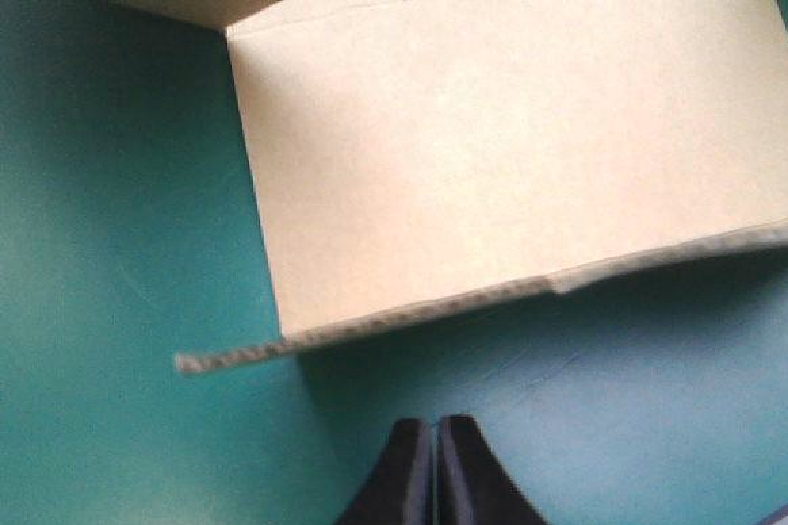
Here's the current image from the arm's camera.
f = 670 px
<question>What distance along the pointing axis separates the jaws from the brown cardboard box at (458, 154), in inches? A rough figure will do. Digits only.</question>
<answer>5</answer>
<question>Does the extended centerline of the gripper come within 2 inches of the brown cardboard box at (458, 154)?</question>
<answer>yes</answer>
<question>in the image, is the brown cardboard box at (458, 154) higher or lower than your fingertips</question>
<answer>higher</answer>
